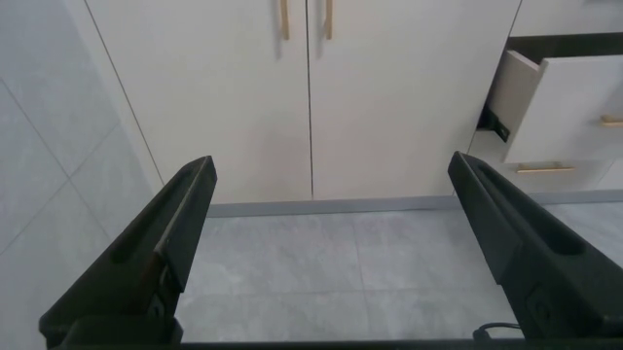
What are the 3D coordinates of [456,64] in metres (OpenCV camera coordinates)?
(0.290, -0.229, 0.617)

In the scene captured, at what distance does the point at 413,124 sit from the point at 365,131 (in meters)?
0.108

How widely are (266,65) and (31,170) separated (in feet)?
1.371

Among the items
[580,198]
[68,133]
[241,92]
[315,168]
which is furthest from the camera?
[580,198]

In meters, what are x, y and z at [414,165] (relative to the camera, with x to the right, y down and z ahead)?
(0.262, -0.036, 0.788)

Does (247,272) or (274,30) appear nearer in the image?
(274,30)

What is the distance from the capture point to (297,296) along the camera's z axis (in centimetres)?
76.3

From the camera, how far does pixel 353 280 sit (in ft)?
2.589

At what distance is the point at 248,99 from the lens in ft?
2.165

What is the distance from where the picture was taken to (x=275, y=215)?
96.1 cm

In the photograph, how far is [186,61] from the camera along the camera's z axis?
0.604 m

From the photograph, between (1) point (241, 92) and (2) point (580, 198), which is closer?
(1) point (241, 92)

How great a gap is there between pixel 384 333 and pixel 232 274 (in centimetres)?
39.7

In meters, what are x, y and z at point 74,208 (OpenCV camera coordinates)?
(-0.409, 0.049, 0.542)

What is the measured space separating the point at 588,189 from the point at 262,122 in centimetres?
90.2

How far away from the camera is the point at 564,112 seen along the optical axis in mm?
563

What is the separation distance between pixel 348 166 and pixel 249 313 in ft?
1.384

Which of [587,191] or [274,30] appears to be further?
[587,191]

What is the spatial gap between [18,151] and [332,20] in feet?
1.742

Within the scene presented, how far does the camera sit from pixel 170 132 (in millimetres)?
706

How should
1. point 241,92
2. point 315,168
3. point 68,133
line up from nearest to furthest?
point 68,133, point 241,92, point 315,168

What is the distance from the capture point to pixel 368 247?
34.08 inches

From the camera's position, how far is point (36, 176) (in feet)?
1.540
